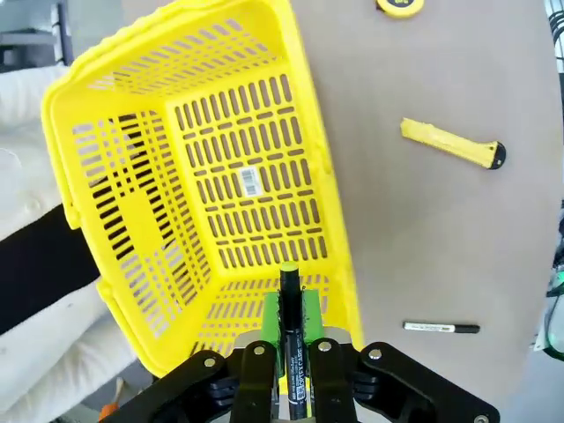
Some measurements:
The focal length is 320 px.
Operator: Let me know whether point (367, 70) is farther from the camera than 30 inches.
Robot: Nope
Operator: From the camera, how far is the marker near (291, 348)? I need it in inches.
Robot: 5.3 inches.
Operator: So how much further back is the basket near (221, 189) than point (91, 70), then? I need it in inches.
Robot: 8.4 inches more distance.
Operator: For this photo, is point (190, 261) or point (32, 249) closer to the camera?
Robot: The closer one is point (32, 249).
Operator: Estimate depth: point (262, 62). I need it in inches.
Robot: Around 13.1 inches.
Operator: Going by depth from the camera, is point (305, 118) the nearer one relative to point (51, 386)?
Robot: Yep
Operator: I want to know how far the basket near (221, 189) is from point (262, 62). I need it in inches.
Robot: roughly 7.1 inches
Operator: Kindly provide the distance between point (51, 386) and the marker near (291, 348). I need it in inches.
Robot: It comes to 18.4 inches.
